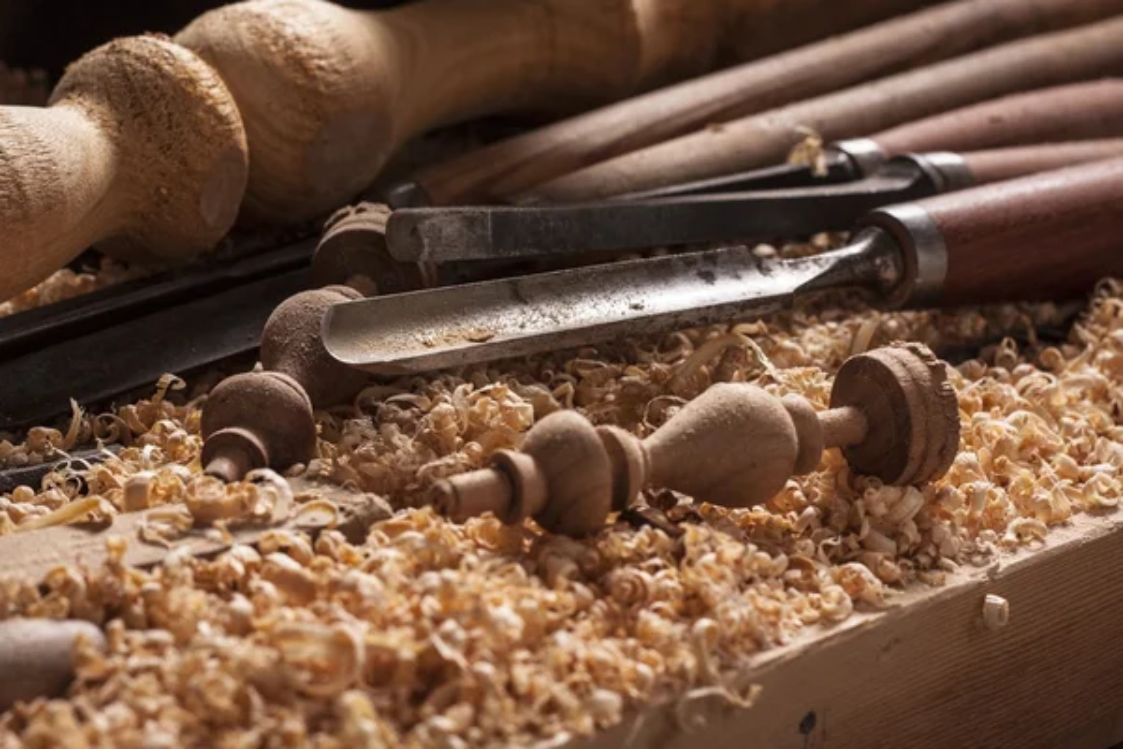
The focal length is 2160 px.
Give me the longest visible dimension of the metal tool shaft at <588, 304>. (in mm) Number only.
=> 135
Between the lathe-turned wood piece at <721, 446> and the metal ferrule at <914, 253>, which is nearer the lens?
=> lathe-turned wood piece
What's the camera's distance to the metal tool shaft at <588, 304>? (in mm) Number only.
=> 507
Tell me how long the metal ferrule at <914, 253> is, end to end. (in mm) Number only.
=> 27
